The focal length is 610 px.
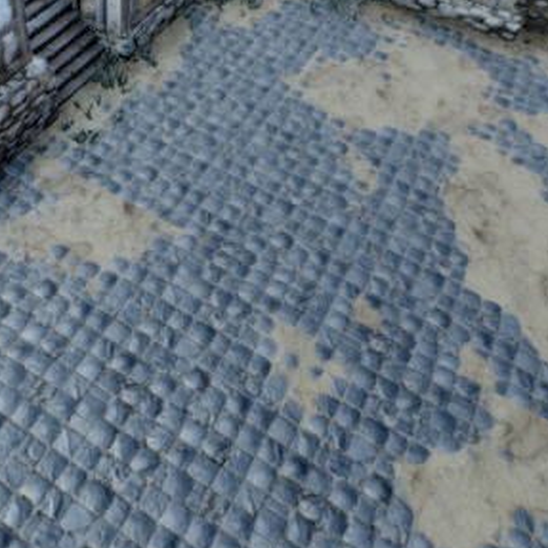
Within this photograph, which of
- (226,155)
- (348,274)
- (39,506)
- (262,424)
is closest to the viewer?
(39,506)

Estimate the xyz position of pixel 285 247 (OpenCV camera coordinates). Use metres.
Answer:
(0.08, -0.38, 7.79)

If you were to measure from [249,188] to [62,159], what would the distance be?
2573 millimetres

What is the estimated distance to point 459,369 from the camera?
7.35 metres

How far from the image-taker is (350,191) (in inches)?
336

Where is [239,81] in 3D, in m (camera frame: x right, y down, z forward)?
(-0.58, -3.08, 9.43)

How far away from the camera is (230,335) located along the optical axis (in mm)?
6941

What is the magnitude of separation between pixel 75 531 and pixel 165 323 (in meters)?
2.26

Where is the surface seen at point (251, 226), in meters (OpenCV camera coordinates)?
(-0.35, -0.65, 7.86)

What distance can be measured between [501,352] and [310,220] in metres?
2.61

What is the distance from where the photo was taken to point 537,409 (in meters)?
7.29

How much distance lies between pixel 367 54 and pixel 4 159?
629cm

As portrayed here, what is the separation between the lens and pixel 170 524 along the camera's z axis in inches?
227

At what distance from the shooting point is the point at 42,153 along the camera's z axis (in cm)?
780

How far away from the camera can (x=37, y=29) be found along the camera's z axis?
822cm

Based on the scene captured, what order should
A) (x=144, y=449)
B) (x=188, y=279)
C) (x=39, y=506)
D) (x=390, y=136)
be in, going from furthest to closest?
(x=390, y=136) > (x=188, y=279) > (x=144, y=449) > (x=39, y=506)

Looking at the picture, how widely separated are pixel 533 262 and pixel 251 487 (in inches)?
186

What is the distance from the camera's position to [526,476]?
6842 mm

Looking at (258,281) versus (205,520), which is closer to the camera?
(205,520)

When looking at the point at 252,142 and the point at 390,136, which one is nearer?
the point at 252,142

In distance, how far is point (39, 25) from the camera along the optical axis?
8223 mm

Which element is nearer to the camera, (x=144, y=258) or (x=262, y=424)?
(x=262, y=424)

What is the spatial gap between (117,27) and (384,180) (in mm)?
4593
